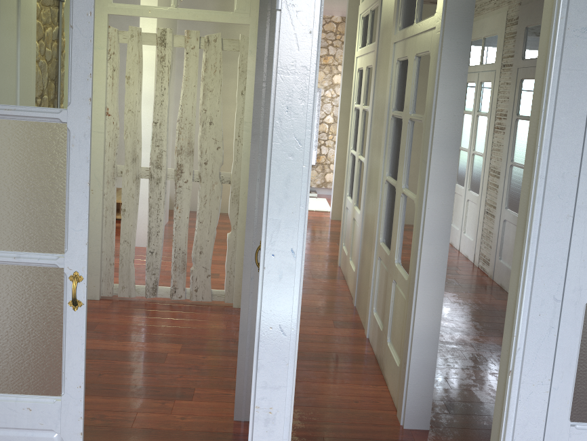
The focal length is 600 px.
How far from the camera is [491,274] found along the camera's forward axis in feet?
20.0

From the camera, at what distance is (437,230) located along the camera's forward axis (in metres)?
3.04

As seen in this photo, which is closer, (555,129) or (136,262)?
(555,129)

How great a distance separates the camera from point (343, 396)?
3.55 meters

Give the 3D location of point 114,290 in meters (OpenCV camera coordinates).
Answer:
(-1.41, 0.55, 4.80)

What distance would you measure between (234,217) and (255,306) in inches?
66.3

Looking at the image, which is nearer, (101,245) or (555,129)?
(555,129)

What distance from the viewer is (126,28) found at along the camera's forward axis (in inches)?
303

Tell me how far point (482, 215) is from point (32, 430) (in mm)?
5337

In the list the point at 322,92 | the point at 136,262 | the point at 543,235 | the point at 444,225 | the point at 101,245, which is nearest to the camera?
the point at 543,235

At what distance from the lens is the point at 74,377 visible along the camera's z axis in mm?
1862

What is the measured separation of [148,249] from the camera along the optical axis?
15.5 ft

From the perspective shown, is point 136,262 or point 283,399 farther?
point 136,262

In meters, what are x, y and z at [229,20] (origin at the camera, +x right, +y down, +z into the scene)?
(-0.47, -1.47, 4.32)

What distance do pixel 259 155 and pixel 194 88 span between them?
178 cm

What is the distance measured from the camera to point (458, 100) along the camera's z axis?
9.53 ft

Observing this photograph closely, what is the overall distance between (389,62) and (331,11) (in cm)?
561

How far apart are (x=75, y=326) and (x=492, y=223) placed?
5076 mm

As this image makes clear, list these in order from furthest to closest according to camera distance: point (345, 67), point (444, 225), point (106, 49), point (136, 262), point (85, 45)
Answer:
point (345, 67) > point (136, 262) > point (106, 49) > point (444, 225) > point (85, 45)

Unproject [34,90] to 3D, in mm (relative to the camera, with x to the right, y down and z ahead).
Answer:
(-741, -371, 1690)

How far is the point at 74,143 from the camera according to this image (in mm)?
1711

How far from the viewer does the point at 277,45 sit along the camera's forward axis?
1688 mm

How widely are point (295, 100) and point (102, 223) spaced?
3.30 metres
